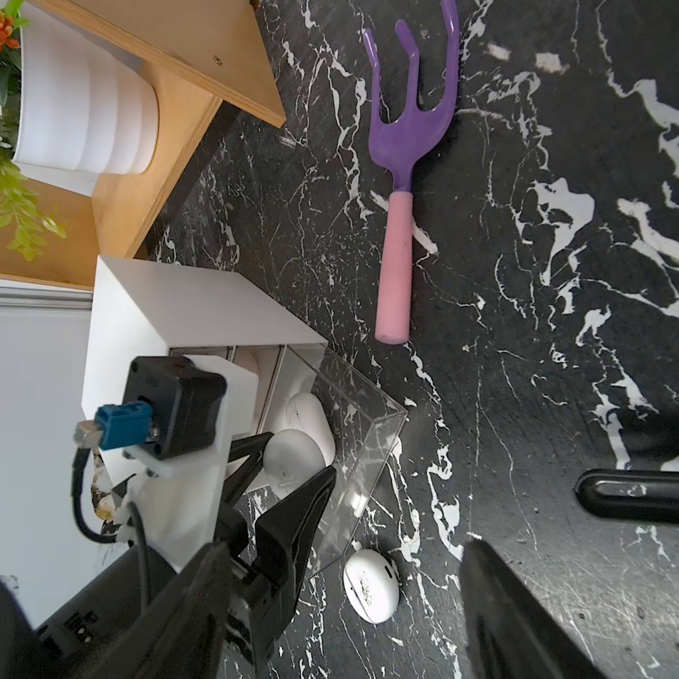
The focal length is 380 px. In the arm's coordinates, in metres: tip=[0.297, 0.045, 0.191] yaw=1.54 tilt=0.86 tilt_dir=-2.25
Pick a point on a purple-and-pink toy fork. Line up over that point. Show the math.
Purple-and-pink toy fork: pixel (402, 140)
Spot straight below the gripper: (553, 439)
Offset right in the picture: about -0.098 m
Offset up in the picture: about 0.195 m
Picture right, in the arm's axes = (cos(yaw), sin(yaw)) = (cos(1.54), sin(1.54)) = (0.031, 1.000)
Picture up, in the arm's axes = (-sin(yaw), cos(yaw)) = (-1.000, 0.031)
Move = offset right * picture right + offset up * picture up = -0.098 * (0.031, 1.000) + 0.195 * (-1.000, 0.031) = (-0.198, -0.092) m
New position = tip + move = (0.297, 0.045) + (-0.198, -0.092) = (0.099, -0.047) m
Length of the move = sqrt((-0.198)^2 + (-0.092)^2) = 0.218 m
Lined up to begin with (within 0.02 m)? 0.218 >= 0.02, so no
